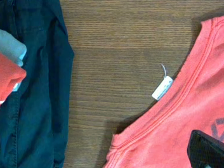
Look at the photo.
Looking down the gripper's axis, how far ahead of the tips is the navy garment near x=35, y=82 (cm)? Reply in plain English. About 13.8 centimetres.
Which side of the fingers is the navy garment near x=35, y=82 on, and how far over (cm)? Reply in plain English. Estimate: 6.3 centimetres left.
